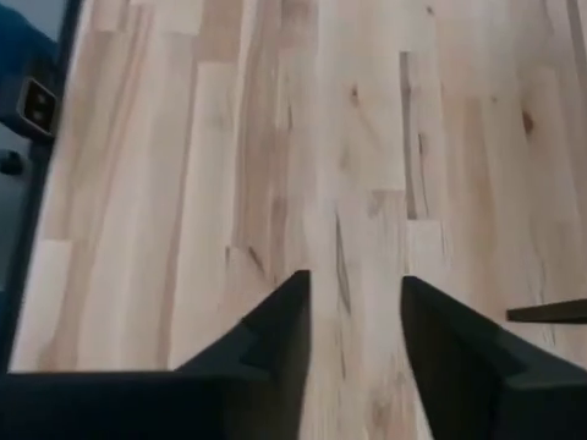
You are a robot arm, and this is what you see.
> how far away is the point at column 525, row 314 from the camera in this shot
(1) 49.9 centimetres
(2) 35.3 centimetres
(2) 35.3 centimetres
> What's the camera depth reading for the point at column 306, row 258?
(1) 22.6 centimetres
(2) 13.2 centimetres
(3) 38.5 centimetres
(3) 38.5 centimetres
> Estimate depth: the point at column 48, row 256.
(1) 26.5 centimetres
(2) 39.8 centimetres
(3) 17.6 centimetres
(2) 39.8 centimetres
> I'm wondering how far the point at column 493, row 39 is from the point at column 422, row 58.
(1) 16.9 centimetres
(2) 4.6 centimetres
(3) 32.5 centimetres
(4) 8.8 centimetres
(4) 8.8 centimetres
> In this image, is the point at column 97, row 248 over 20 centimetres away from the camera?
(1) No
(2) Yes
(2) Yes
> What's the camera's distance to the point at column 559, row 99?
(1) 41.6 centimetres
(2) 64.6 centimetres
(1) 41.6 centimetres
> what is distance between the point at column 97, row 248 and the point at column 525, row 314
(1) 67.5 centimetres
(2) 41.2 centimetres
(2) 41.2 centimetres
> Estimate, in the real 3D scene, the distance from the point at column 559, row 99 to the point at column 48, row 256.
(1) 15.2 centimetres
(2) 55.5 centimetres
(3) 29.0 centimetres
(2) 55.5 centimetres
